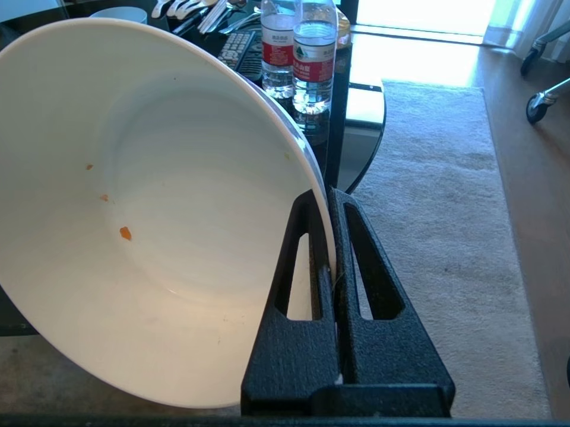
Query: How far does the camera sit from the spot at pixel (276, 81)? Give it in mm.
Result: Estimated at 637mm.
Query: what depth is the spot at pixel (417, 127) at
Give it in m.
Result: The camera is 1.352m from the spot at pixel (417, 127).
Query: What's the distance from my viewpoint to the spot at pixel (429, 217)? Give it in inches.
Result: Maybe 41.7in.
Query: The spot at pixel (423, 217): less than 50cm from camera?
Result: No
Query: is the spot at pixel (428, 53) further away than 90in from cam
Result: No
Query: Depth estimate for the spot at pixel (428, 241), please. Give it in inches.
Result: That's 39.5in.
